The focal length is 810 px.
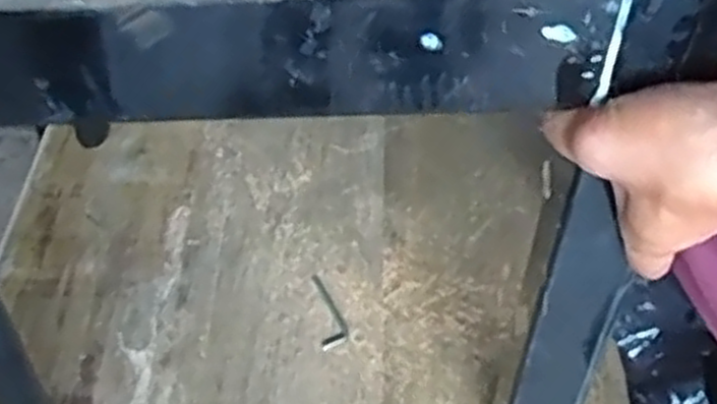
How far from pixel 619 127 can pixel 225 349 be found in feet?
1.482

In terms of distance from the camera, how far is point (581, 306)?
46.1cm

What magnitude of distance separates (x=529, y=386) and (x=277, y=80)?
0.275 meters

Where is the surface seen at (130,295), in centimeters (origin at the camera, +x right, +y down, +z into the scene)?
(-20.6, 8.4, 72.0)

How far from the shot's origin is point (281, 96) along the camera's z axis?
348mm

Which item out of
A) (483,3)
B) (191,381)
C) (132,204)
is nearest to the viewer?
(483,3)

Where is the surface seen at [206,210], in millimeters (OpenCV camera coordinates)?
(-148, 8, 779)

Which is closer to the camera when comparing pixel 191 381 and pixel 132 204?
pixel 191 381

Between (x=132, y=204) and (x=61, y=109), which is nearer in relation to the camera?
(x=61, y=109)

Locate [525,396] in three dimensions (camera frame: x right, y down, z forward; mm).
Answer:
(104, 122, 522)

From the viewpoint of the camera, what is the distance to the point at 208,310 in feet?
2.327

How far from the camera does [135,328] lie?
699 millimetres

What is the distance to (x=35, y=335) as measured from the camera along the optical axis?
0.699 meters

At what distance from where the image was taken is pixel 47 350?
690mm

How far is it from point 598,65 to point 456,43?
5.9 centimetres

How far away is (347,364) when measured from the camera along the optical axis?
0.676 m

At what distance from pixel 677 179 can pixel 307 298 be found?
0.447m

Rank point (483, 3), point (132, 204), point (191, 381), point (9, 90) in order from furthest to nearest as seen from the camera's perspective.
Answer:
1. point (132, 204)
2. point (191, 381)
3. point (9, 90)
4. point (483, 3)

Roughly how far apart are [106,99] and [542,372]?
306 mm

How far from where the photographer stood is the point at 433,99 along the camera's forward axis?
13.68 inches

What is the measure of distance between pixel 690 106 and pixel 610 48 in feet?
0.131

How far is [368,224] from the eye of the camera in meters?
0.764

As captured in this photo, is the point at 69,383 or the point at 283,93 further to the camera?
the point at 69,383
